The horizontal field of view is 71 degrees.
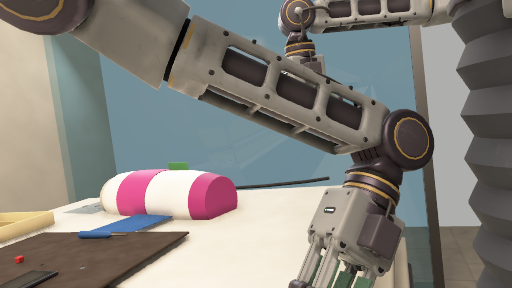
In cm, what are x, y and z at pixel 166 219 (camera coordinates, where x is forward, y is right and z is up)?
(135.0, -33.6, -28.3)

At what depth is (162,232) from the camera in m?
1.105

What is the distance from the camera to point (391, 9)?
2.394 feet

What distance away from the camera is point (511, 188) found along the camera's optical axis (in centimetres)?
32.1

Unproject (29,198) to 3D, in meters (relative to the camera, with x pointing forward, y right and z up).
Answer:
(2.510, -1.580, -0.380)

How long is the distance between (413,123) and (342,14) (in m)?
0.403

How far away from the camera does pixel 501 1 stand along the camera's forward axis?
29.8cm

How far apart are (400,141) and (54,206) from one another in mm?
2867

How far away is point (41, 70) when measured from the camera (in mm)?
2689

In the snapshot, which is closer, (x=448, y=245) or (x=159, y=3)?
(x=159, y=3)

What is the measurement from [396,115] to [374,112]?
27mm

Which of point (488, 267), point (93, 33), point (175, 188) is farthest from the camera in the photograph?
point (175, 188)

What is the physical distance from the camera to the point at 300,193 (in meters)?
1.512

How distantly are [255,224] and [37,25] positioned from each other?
92.1cm

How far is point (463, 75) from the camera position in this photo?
14.12 inches

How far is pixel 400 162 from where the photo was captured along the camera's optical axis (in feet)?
1.293

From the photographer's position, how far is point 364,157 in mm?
432

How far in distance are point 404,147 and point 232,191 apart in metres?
1.023

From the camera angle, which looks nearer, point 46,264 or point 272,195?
point 46,264

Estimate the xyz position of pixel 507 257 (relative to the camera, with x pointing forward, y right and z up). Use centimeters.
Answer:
(32.8, 22.9, -10.4)

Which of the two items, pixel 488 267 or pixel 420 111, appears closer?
pixel 488 267

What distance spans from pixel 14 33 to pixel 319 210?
9.460 ft

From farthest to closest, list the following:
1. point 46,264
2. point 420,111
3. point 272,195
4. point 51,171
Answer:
point 51,171 → point 420,111 → point 272,195 → point 46,264
